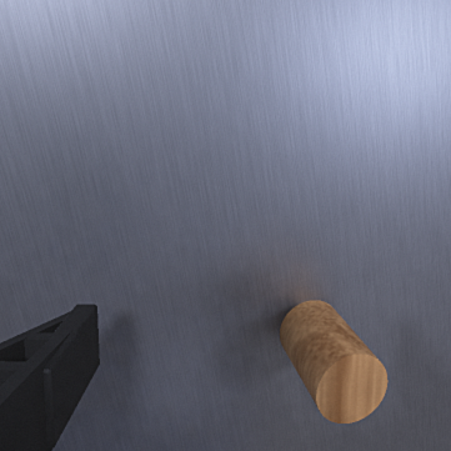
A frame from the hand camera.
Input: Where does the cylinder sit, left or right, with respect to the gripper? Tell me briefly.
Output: Confirmed: right.
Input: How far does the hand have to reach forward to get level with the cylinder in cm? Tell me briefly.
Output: About 2.0 cm, forward only.
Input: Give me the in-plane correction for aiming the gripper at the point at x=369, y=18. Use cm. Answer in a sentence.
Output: I'd say 3.3 cm right and 8.9 cm up.
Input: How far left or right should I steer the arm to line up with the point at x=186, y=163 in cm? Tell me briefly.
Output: 2.9 cm left to line up with the point at x=186, y=163.
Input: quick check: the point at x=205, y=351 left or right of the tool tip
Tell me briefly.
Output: left
